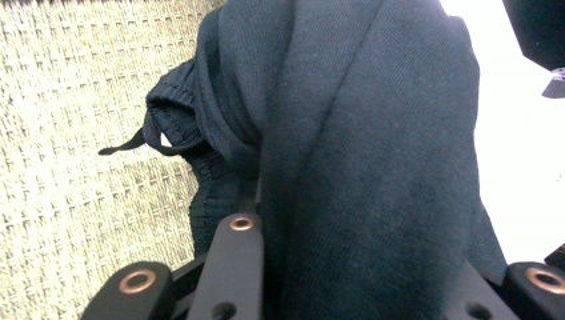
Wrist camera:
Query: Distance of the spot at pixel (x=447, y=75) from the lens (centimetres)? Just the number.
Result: 6.5
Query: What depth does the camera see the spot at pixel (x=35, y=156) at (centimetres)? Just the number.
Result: 22.7
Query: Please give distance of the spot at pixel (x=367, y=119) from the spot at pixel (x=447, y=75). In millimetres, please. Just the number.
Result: 22
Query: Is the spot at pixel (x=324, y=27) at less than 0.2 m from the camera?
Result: yes
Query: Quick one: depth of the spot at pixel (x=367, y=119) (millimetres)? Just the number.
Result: 63
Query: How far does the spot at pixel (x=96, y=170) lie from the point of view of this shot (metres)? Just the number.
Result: 0.243
